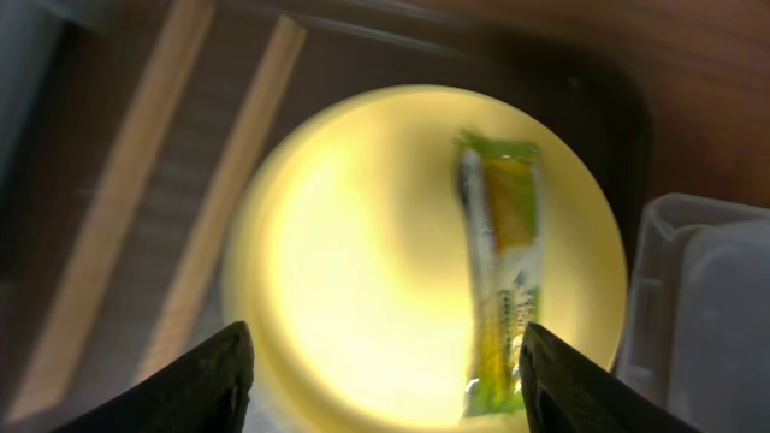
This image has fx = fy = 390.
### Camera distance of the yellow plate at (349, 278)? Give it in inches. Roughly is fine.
~8 in

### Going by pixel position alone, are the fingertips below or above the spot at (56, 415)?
above

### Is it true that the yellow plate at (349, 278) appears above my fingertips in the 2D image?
yes

